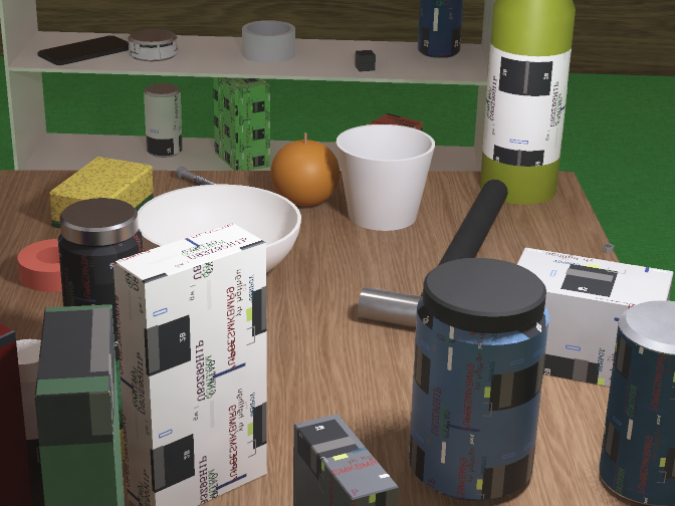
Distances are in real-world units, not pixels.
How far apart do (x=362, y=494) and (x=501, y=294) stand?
161 millimetres

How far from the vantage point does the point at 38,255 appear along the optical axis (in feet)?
3.719

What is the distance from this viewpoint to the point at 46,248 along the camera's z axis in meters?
1.140

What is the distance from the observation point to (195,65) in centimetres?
225.4

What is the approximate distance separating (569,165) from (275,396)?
81.65 inches

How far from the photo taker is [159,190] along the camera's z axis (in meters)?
1.302

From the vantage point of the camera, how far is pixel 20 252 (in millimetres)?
1131

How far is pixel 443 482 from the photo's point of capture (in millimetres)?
859

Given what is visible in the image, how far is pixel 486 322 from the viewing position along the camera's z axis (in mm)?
803

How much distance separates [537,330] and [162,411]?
0.237m

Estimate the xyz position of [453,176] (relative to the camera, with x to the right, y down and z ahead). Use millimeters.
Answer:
(118, -78, 1348)

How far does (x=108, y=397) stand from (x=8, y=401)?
9.4 cm

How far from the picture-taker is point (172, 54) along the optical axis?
7.482ft

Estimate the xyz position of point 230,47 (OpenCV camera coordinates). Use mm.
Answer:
(-191, -366, 2347)

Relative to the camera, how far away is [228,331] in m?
0.815

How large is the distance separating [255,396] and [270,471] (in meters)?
0.067

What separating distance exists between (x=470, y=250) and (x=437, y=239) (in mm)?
71

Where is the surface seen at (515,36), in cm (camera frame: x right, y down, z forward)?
(16.4, -20.0, 121.9)
